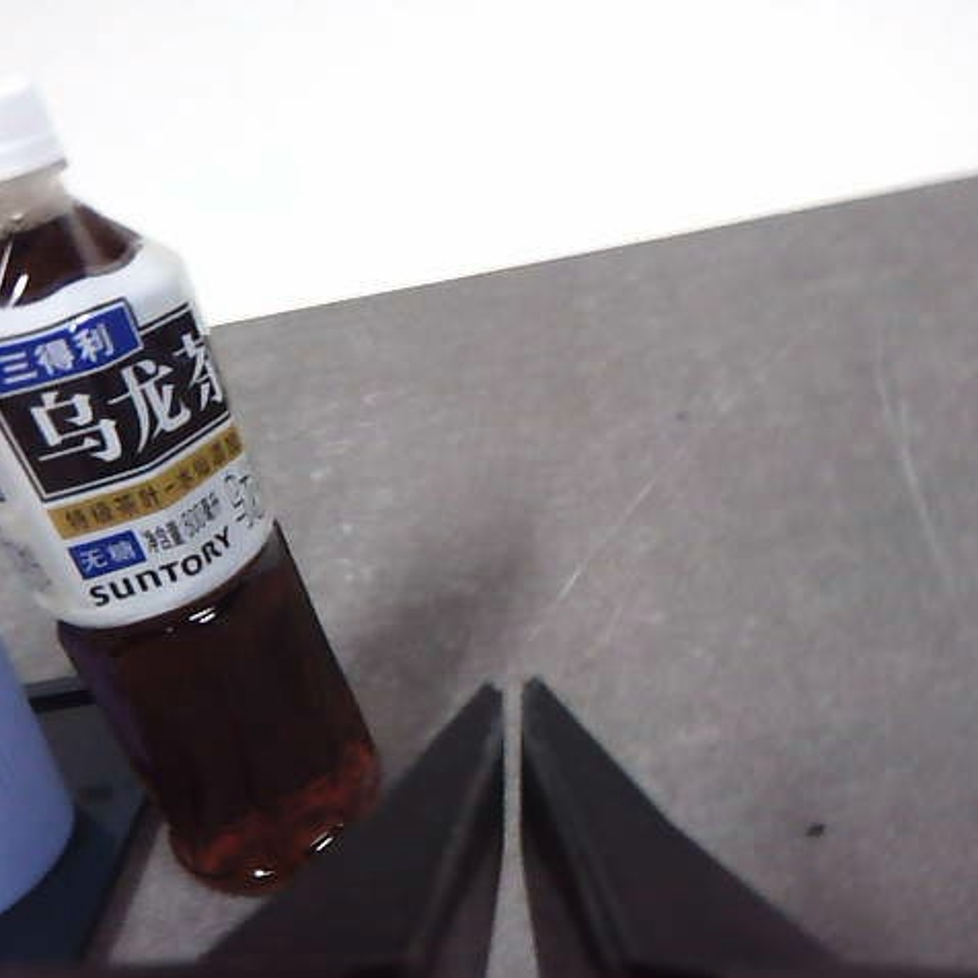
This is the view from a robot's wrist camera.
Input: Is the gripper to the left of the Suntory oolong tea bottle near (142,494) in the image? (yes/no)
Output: No.
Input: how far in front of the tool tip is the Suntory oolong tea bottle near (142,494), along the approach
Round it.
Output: 8 cm.
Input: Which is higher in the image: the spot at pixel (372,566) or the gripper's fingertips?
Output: The spot at pixel (372,566).
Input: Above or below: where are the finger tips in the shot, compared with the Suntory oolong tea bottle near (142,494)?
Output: Below.
